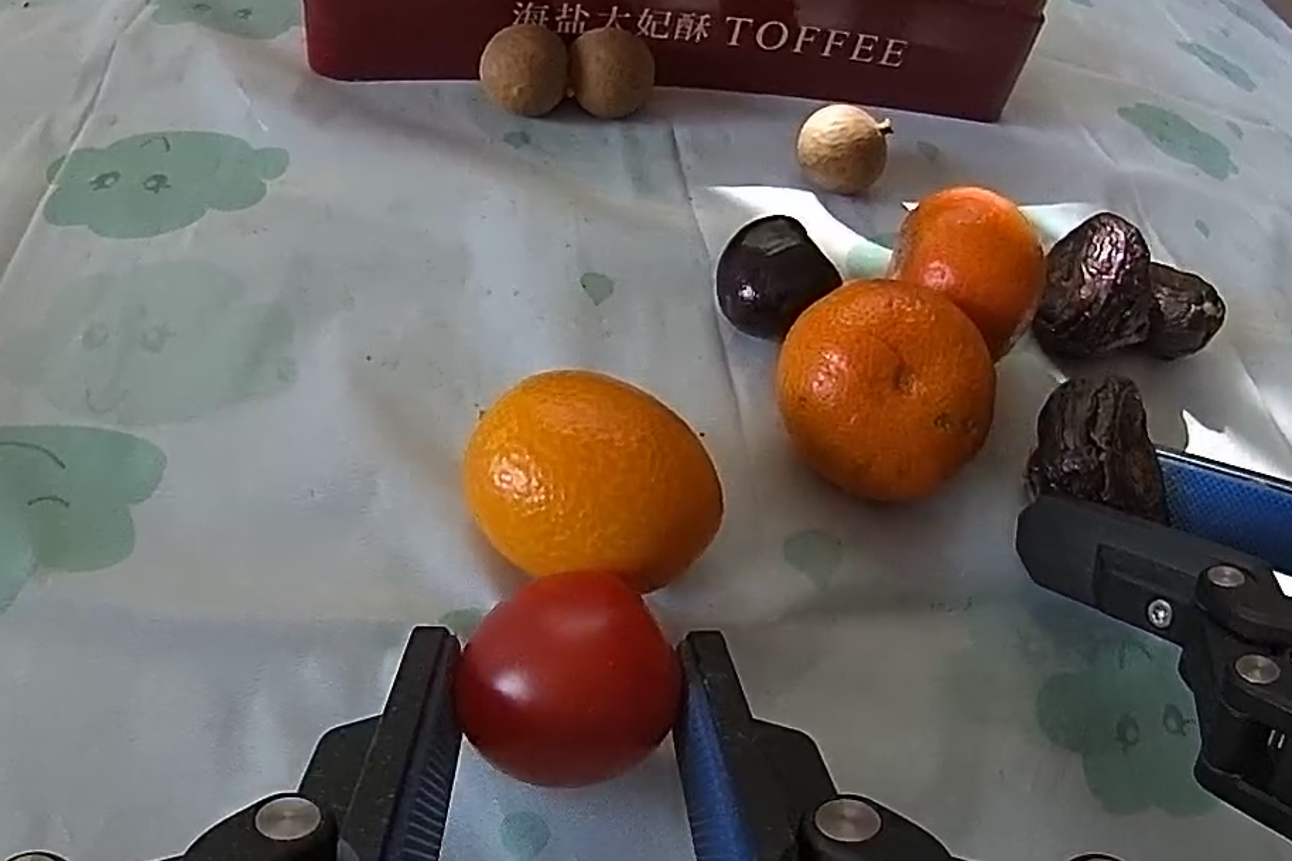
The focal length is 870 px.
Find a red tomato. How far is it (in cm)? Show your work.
Pixel: (570, 684)
Endpoints: (476, 744), (657, 623)
Apparent span = √((657 − 476)² + (744 − 623)²) = 218 px
Real span ≈ 2.9 cm
Depth = focal length × real span / apparent span = 870 × 2.9 / 218 = 11.6 cm
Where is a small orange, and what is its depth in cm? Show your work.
Pixel: (577, 468)
Endpoints: (462, 460), (721, 496)
Apparent span = √((721 − 462)² + (496 − 460)²) = 261 px
Real span ≈ 4.0 cm
Depth = focal length × real span / apparent span = 870 × 4.0 / 261 = 13.3 cm
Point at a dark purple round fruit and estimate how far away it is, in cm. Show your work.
Pixel: (773, 270)
Endpoints: (724, 316), (810, 238)
Apparent span = √((810 − 724)² + (316 − 238)²) = 116 px
Real span ≈ 2.5 cm
Depth = focal length × real span / apparent span = 870 × 2.5 / 116 = 18.8 cm
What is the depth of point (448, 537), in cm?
15.0
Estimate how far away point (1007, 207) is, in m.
0.165
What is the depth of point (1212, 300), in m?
0.185
